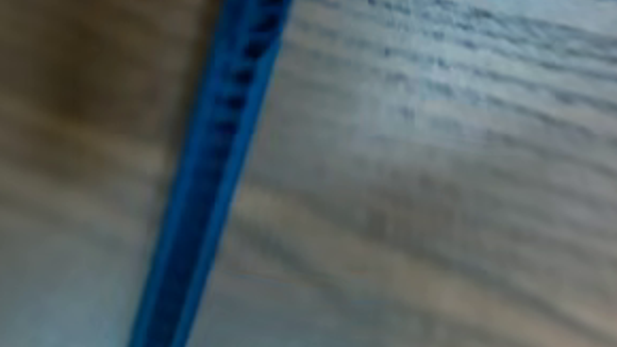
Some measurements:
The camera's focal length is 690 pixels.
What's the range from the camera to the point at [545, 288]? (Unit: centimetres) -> 14.0
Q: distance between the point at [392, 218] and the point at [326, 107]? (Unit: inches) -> 1.0
